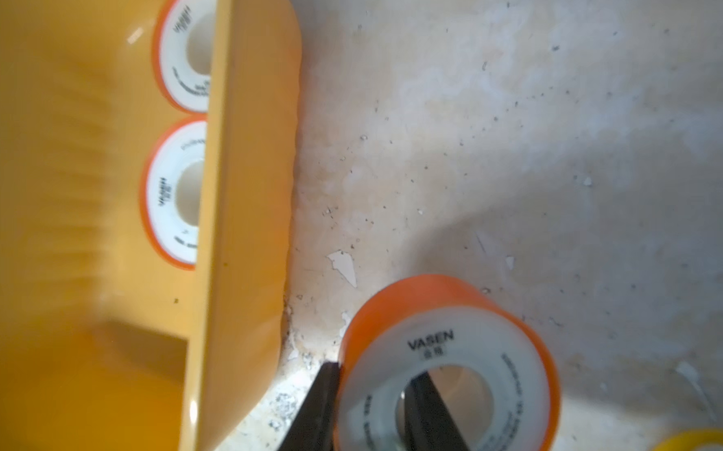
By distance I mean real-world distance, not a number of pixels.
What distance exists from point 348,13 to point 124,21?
13.5cm

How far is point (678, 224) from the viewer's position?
0.105 meters

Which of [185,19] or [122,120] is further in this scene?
[122,120]

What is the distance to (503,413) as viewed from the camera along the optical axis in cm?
7.2

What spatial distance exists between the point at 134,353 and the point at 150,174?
0.344 ft

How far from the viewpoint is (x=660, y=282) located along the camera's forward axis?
0.347 feet

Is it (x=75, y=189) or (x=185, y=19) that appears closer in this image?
(x=185, y=19)

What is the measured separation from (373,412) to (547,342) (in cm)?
8.6

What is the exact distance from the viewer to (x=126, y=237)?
180 mm

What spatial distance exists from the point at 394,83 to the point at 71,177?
194mm

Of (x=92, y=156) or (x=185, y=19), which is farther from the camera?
(x=92, y=156)

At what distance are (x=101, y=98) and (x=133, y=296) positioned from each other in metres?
0.118

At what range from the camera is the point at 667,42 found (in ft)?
0.351

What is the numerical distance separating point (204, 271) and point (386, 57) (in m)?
0.123

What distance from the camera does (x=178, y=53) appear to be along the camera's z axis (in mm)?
140

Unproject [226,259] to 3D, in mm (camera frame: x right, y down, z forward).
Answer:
(-44, 10, 90)

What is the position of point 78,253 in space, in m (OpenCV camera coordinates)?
(-0.171, 0.016, 0.165)

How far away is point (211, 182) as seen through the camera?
0.083 m

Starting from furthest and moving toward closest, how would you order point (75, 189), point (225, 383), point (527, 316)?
1. point (75, 189)
2. point (527, 316)
3. point (225, 383)

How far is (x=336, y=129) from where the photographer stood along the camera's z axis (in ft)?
0.473

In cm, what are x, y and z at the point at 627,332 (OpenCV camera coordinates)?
(10.5, 4.0, 10.8)

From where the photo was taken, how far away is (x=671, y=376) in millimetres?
104

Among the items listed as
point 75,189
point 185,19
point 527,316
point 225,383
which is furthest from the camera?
point 75,189
